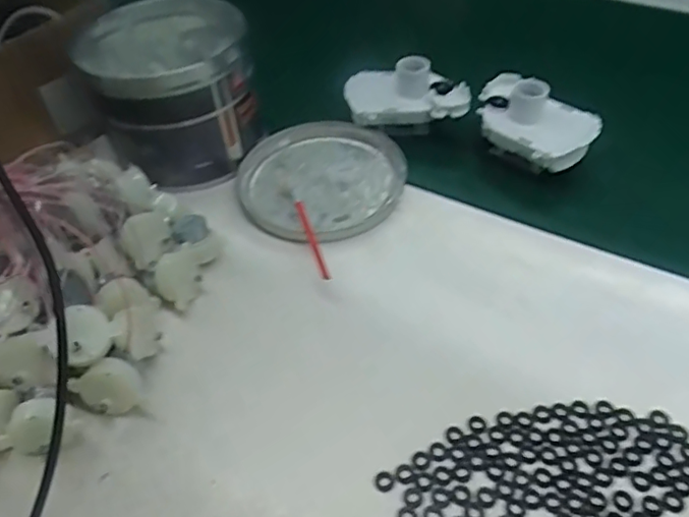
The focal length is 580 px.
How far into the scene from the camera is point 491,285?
0.38 meters

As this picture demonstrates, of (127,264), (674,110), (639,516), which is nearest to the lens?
(639,516)

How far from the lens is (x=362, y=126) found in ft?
1.62

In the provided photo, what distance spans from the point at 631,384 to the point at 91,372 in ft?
0.99

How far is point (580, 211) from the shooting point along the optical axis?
30.09 inches

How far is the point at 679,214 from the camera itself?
784 millimetres

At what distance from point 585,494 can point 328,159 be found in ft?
1.00

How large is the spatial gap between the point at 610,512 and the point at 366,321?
0.17 metres

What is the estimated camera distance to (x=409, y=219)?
16.74 inches

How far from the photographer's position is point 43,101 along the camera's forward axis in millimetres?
445

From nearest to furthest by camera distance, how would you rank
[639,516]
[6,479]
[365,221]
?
1. [639,516]
2. [6,479]
3. [365,221]

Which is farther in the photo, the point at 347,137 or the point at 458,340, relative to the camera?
the point at 347,137

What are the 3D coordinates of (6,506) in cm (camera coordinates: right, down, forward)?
(-17.8, 13.0, 30.7)

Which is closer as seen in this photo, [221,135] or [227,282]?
[227,282]

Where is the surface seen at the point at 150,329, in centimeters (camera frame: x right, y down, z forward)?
(-11.9, 4.3, 35.8)

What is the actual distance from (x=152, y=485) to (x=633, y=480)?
247 millimetres

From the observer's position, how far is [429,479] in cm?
30.0

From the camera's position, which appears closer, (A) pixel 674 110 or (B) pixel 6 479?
(B) pixel 6 479

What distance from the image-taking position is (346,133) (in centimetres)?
49.6

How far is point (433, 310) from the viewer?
1.224ft

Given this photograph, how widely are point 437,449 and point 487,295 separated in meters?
0.11

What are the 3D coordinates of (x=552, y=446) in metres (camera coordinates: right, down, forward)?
(0.109, 0.099, 0.308)

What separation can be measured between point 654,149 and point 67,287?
2.313 feet
